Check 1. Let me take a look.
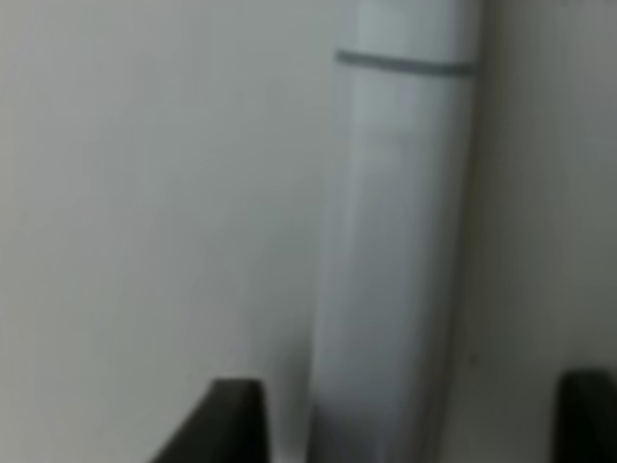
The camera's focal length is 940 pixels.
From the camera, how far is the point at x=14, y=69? ~12.0 cm
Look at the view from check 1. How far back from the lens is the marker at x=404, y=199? ~10.7 cm
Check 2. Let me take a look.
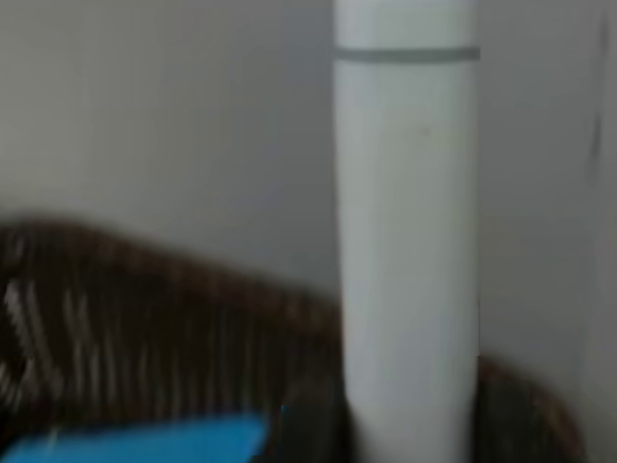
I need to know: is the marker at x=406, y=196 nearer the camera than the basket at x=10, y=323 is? yes
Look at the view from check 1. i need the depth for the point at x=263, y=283 ~12.4 cm
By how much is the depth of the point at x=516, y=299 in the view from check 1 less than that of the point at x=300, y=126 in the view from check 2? 28.2 cm
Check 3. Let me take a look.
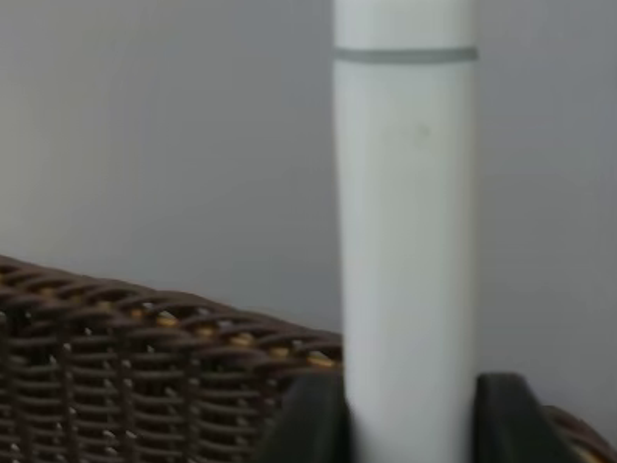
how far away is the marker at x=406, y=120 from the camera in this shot ~8.2 cm
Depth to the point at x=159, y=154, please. ~31.3 cm
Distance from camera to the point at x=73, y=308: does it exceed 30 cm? no
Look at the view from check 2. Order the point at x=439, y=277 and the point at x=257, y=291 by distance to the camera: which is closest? the point at x=439, y=277
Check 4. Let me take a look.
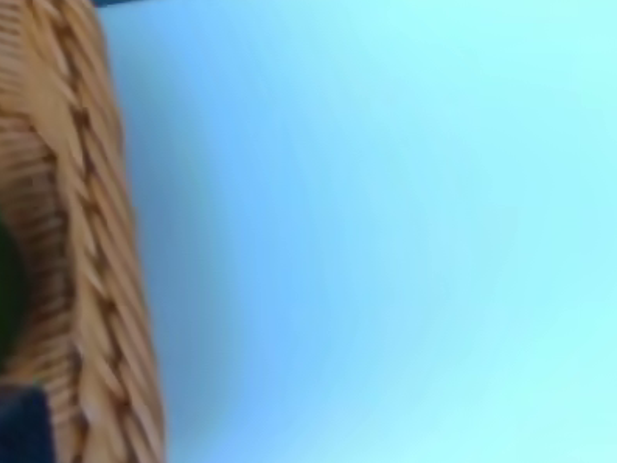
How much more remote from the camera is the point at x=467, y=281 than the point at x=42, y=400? ~20.3 cm
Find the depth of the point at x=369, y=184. ~32.9 cm
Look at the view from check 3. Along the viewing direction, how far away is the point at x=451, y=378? ~9.0 cm
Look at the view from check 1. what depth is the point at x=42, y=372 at ~13.5 cm
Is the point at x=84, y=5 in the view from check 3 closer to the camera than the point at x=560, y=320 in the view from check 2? yes
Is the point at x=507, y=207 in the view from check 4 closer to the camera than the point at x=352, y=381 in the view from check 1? no
